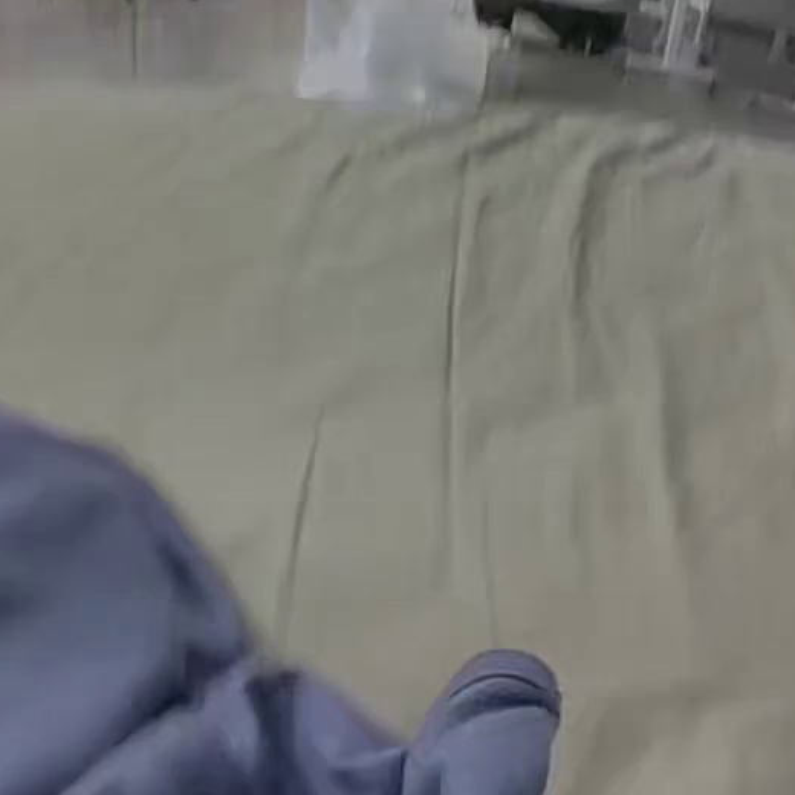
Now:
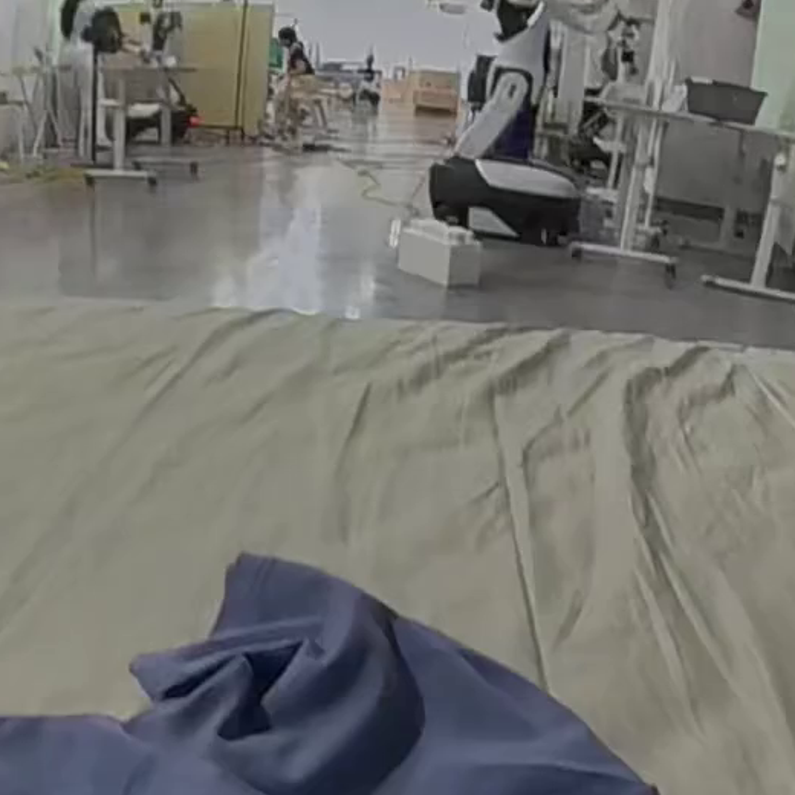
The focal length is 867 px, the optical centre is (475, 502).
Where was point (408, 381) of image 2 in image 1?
[390, 146]
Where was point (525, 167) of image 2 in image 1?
out of view
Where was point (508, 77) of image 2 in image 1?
out of view
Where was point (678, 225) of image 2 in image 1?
[727, 44]
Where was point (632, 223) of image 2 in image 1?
[679, 39]
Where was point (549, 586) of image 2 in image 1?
[473, 306]
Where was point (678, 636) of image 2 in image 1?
[580, 348]
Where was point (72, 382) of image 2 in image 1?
[84, 154]
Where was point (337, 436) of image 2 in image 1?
[313, 189]
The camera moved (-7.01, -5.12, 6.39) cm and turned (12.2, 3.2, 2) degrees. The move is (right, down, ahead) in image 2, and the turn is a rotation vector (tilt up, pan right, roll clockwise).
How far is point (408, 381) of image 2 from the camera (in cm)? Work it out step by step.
Match in image 1: (390, 146)
Lens distortion: too large to triangulate
Estimated depth ≈ 70.9 cm
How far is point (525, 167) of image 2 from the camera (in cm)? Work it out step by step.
Match in image 1: out of view, so can't triangulate
Estimated depth ≈ 389.0 cm
